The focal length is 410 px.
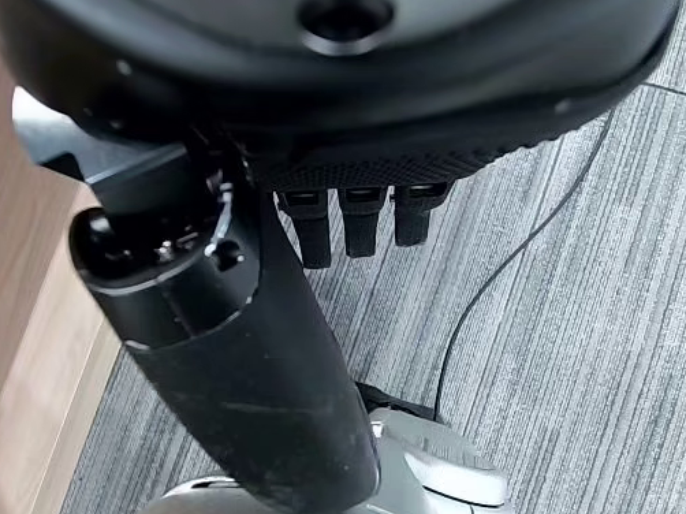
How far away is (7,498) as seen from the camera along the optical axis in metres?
0.503

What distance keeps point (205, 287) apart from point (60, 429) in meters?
0.621

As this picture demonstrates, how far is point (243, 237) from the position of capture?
0.071 metres

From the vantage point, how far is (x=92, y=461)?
22.60 inches

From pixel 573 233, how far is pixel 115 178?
64.7 cm

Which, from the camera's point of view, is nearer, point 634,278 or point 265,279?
point 265,279

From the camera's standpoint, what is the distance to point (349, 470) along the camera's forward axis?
0.119 meters

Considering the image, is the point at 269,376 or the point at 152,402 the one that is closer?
the point at 269,376

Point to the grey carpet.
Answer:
(641, 297)

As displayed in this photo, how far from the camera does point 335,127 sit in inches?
2.15

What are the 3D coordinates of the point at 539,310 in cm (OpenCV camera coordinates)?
(26.7, 7.6, 58.8)

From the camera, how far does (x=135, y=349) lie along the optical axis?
75 mm

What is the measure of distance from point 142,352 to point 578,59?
0.080 meters

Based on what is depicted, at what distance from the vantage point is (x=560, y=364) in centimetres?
57.3

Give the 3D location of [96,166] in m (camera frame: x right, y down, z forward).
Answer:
(-0.036, -0.013, 0.060)

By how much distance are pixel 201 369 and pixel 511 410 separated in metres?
0.581

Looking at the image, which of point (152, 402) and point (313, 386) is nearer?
point (313, 386)

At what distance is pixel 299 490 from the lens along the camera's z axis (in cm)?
11.0
